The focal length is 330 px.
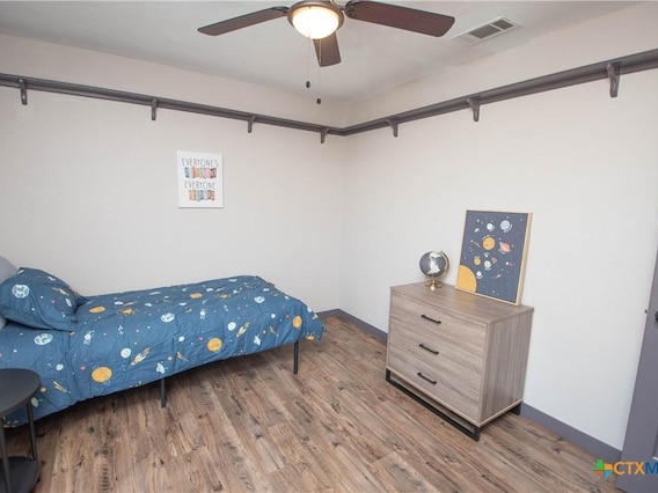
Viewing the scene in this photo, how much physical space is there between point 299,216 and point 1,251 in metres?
2.47

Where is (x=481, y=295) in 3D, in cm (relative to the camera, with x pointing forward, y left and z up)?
(247, -111, -36)

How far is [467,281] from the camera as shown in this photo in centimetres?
257

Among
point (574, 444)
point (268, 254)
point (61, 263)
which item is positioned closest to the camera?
point (574, 444)

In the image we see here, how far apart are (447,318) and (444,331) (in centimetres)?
9

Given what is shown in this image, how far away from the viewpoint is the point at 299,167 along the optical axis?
3.65m

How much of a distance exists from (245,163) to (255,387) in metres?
2.06

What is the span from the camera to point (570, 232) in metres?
2.07

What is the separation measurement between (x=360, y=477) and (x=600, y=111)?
2404 millimetres

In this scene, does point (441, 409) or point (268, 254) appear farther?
point (268, 254)

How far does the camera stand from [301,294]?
12.7 ft

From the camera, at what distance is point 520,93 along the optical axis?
88.6 inches

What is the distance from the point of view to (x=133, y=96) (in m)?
2.61

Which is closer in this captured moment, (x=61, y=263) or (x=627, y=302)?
(x=627, y=302)

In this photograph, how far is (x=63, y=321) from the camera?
1.97 meters

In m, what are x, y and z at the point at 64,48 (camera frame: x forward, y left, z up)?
(2.42, 1.96, 1.47)

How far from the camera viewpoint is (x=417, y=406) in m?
2.40

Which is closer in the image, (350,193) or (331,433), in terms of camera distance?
(331,433)

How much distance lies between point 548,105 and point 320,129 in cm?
213

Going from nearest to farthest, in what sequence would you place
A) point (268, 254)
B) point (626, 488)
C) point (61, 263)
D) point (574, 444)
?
1. point (626, 488)
2. point (574, 444)
3. point (61, 263)
4. point (268, 254)

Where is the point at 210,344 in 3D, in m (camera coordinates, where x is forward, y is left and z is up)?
(2.33, 0.83, -0.69)

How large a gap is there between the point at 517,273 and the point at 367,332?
5.97ft

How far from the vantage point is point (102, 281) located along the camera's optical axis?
2.73 metres
